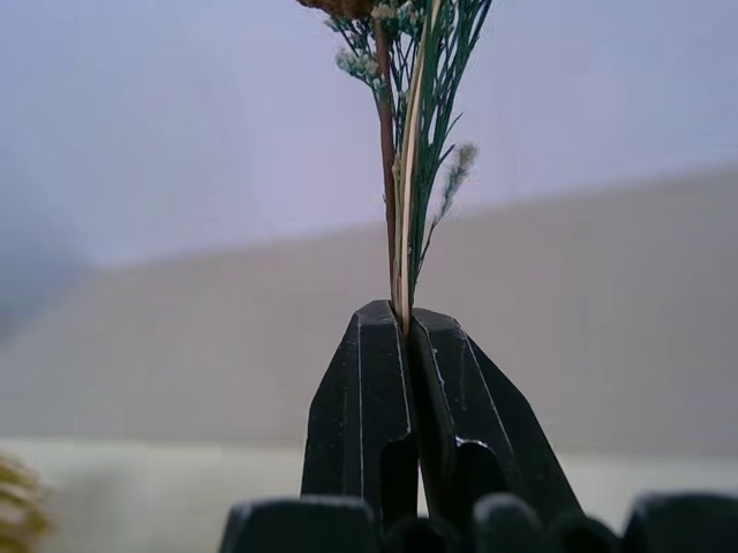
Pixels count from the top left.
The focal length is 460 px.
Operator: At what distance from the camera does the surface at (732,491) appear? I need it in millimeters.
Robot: 267 millimeters.
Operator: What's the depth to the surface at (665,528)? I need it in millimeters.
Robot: 47 millimeters.
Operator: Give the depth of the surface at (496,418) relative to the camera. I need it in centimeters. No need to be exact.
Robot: 6 centimeters.
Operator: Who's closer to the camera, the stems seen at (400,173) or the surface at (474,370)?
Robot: The surface at (474,370).
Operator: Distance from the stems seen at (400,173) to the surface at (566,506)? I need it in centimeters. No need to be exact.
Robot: 6 centimeters.
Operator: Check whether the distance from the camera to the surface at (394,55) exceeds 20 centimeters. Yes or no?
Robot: No.
